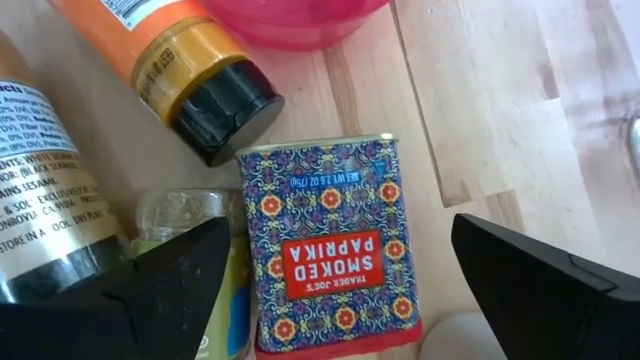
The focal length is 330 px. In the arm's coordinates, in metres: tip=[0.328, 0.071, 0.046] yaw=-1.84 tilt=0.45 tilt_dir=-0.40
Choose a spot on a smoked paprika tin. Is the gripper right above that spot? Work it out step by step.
Smoked paprika tin: pixel (335, 240)
Going straight down, the gripper lands at: (345, 230)
Gap right in the image ~ -0.004 m
Gap up in the image ~ -0.004 m
Image right, in the arm's axes = (cos(yaw), sin(yaw)) = (cos(-1.84), sin(-1.84)) = (-0.266, -0.964)
Image up, in the arm's axes = (-sin(yaw), cos(yaw)) = (0.964, -0.266)
Move = gap right * image right + gap up * image up = -0.004 * (-0.266, -0.964) + (-0.004) * (0.964, -0.266) = (-0.003, 0.005) m
Goal = tip + move = (0.328, 0.071) + (-0.003, 0.005) = (0.325, 0.076) m
Length of the move = sqrt((-0.003)**2 + 0.005**2) = 0.006 m
Lined up (within 0.02 m)? 0.006 < 0.02, so yes
